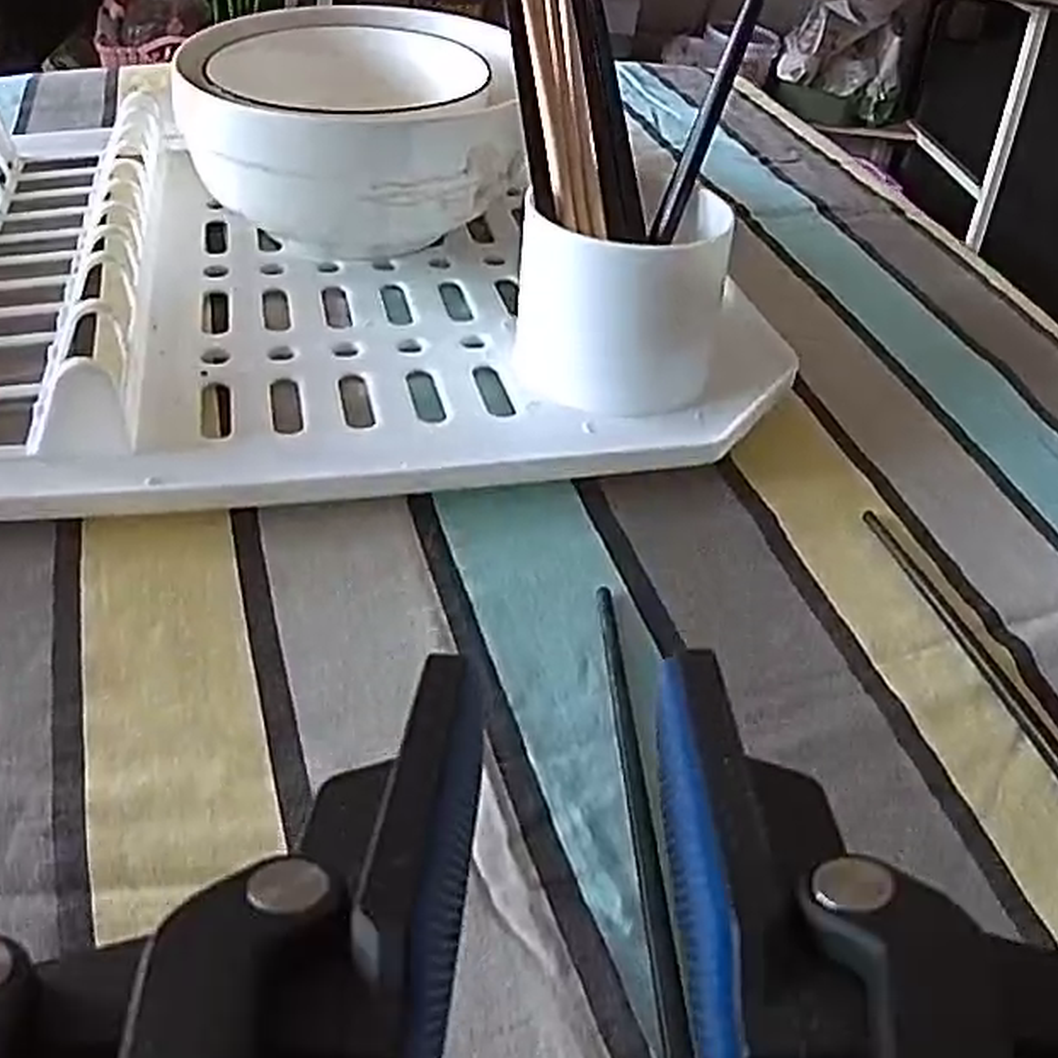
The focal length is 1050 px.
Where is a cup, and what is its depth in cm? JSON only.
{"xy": [621, 322], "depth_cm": 31.5}
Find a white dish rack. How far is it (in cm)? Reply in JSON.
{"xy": [4, 322], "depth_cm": 34.2}
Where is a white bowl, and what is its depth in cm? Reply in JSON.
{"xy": [345, 167], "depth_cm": 35.2}
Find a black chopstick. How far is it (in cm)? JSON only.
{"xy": [695, 152], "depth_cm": 34.2}
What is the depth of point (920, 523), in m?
0.328
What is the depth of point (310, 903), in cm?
7.5
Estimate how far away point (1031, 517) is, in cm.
33.9
